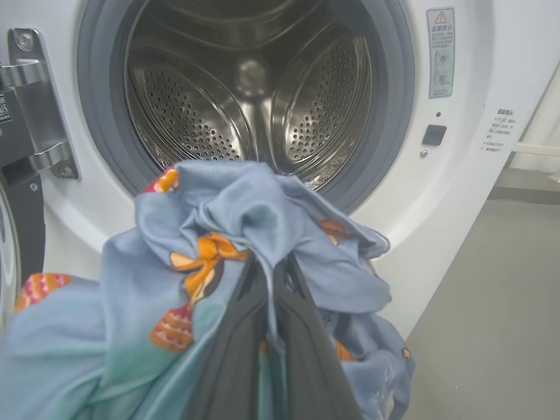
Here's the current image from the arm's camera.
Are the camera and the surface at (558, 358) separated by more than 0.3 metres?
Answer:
Yes.
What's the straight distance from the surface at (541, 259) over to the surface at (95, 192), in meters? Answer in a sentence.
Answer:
From the surface at (541, 259) to the surface at (95, 192) it is 1.190 metres.
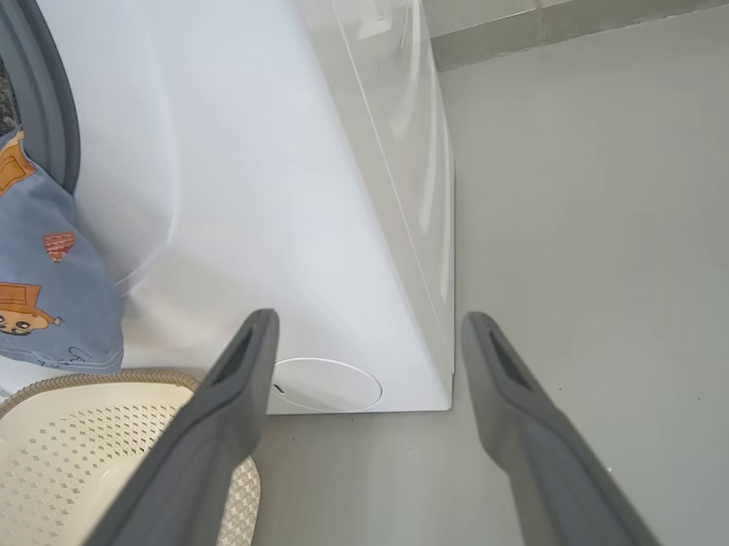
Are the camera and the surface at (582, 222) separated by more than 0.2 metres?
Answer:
Yes.
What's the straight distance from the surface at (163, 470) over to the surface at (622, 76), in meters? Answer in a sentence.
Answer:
From the surface at (163, 470) to the surface at (622, 76) it is 0.814 metres.
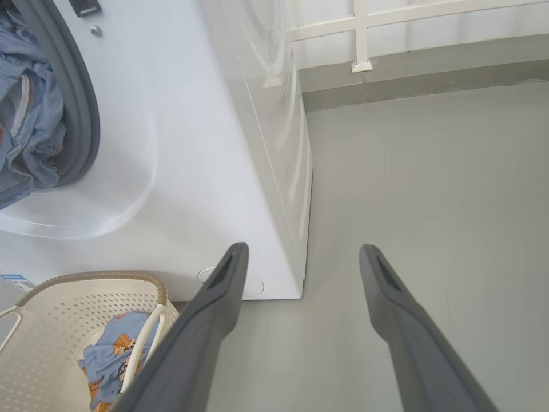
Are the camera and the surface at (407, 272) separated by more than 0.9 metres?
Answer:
No.
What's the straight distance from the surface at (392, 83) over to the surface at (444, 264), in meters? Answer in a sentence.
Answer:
From the surface at (392, 83) to the surface at (444, 264) it is 0.606 metres.
